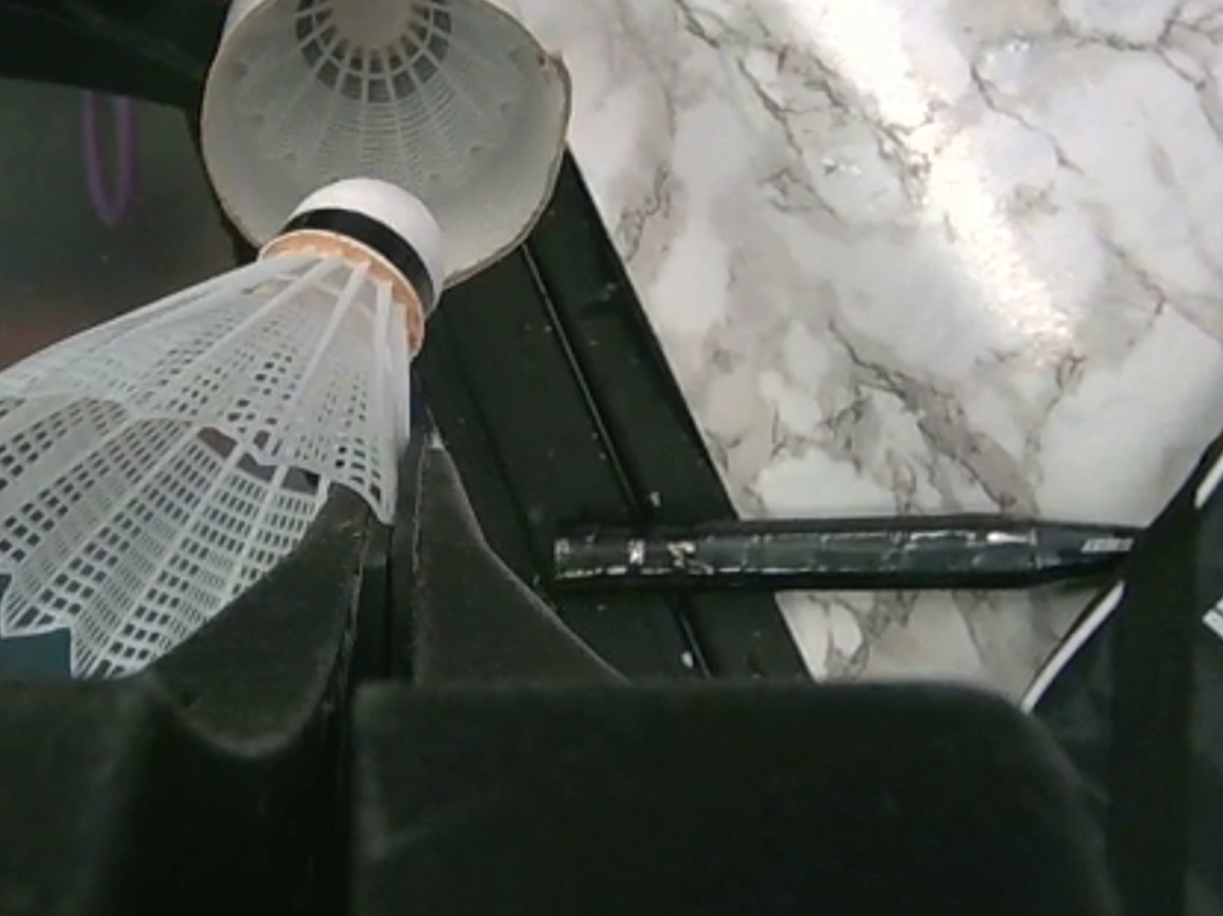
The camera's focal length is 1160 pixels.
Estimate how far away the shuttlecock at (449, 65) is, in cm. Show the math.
Actual span ≈ 6.3 cm
Opposite edges: (232, 7), (567, 97)
Span in the image = √((567 − 232)² + (97 − 7)²) = 347 px
Depth = focal length × actual span / span in the image = 1160 × 6.3 / 347 = 21.1 cm
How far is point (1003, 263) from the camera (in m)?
0.407
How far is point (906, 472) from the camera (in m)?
0.405
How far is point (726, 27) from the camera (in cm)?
46.6
